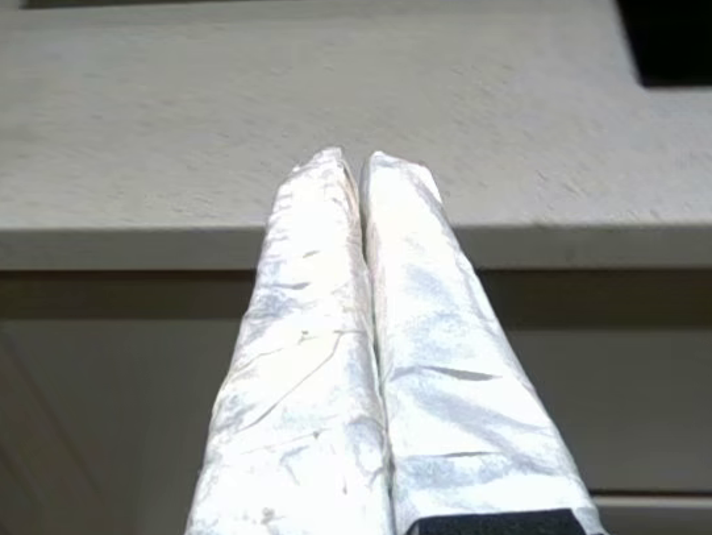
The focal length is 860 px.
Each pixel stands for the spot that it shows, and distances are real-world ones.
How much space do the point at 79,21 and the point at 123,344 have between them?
0.735 feet

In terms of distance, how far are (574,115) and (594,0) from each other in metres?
0.109

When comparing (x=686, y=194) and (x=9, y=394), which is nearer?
(x=686, y=194)

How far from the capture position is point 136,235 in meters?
0.454

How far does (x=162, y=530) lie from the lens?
34.44 inches

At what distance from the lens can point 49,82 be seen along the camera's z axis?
52.9 centimetres

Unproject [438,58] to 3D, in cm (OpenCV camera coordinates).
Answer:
(5.0, -12.9, 53.4)

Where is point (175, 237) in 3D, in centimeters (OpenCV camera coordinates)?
(-9.9, -1.6, 45.7)

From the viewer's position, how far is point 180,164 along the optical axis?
48.2 cm

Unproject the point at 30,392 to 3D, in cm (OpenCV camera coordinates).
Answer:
(-25.1, 9.6, 64.1)

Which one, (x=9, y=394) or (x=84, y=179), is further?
(x=9, y=394)

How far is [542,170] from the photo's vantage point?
47.6 cm

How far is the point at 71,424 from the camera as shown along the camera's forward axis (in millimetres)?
678

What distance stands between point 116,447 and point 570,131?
0.450 meters

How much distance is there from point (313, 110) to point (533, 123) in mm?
127

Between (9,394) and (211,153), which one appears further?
(9,394)

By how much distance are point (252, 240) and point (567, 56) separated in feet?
0.755

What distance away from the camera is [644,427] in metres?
0.670

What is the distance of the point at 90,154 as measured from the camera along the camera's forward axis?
19.19 inches

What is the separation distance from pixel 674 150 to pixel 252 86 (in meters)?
0.246

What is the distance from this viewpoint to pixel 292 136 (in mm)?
494
